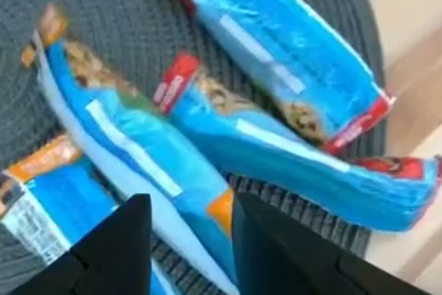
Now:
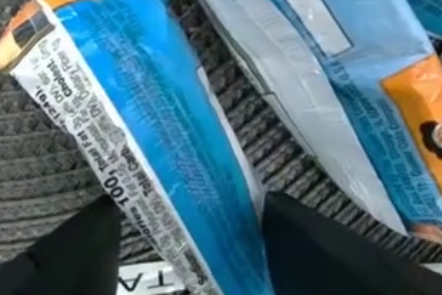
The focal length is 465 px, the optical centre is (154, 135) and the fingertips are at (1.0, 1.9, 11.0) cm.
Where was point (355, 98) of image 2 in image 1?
[194, 219]
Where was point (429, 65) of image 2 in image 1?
[228, 196]
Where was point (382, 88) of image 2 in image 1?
[207, 212]
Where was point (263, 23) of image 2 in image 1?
[134, 183]
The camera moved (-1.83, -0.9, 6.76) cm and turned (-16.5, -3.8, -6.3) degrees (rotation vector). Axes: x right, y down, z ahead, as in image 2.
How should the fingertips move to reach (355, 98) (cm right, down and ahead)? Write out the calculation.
In image 1: (194, 219)
Lens distortion: small
With the camera's turn undone = (194, 219) rotated by (16.5, 3.8, 6.3) degrees = (223, 90)
Disparity in x = 223 - 355 = -132 px
Pixels from centre = 223 - 154 = 69 px
Depth = (focal length * move right - pixels from centre * move ahead) / disparity = (465 * (-1.83) - 69 * 6.76) / (-132) = (-850.95 - 466.44) / (-132) = -1317.39 / (-132) = 10.0 cm
Right of the camera = (x - centre x) * depth / focal length = (355 - 154) * 10.0 / 465 = 4.3 cm
Down from the camera = (y - centre y) * depth / focal length = (98 - 135) * 10.0 / 465 = -0.8 cm
Offset = (right, down, depth) - fingertips = (4.3, -0.8, 10.0) - (1.0, 1.9, 11.0) = (3.3, -2.7, -1.0) cm
Between the fingers? no
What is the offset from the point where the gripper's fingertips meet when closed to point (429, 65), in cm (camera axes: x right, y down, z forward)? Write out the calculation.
In image 1: (228, 196)
Lens distortion: small
With the camera's turn undone = (228, 196) rotated by (16.5, 3.8, 6.3) degrees = (260, 71)
Disparity in x = 260 - 429 = -169 px
Pixels from centre = 260 - 154 = 106 px
Depth = (focal length * move right - pixels from centre * move ahead) / disparity = (465 * (-1.83) - 106 * 6.76) / (-169) = (-850.95 - 716.56) / (-169) = -1567.51 / (-169) = 9.3 cm
Right of the camera = (x - centre x) * depth / focal length = (429 - 154) * 9.3 / 465 = 5.5 cm
Down from the camera = (y - centre y) * depth / focal length = (65 - 135) * 9.3 / 465 = -1.4 cm
Offset = (right, down, depth) - fingertips = (5.5, -1.4, 9.3) - (1.0, 1.9, 11.0) = (4.5, -3.3, -1.7) cm
Between the fingers? no
